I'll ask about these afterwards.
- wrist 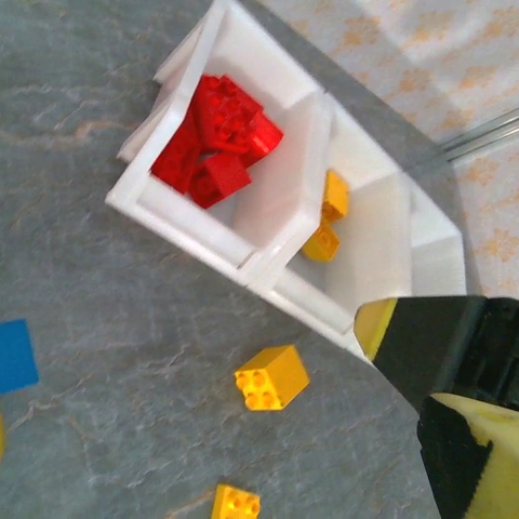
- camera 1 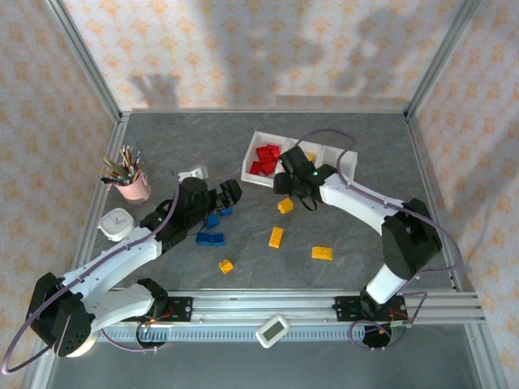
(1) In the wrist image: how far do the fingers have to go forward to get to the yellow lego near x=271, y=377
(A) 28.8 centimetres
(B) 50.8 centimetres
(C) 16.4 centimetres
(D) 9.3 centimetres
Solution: (C) 16.4 centimetres
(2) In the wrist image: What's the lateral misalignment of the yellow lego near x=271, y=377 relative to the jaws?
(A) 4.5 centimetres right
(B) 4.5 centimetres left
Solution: (A) 4.5 centimetres right
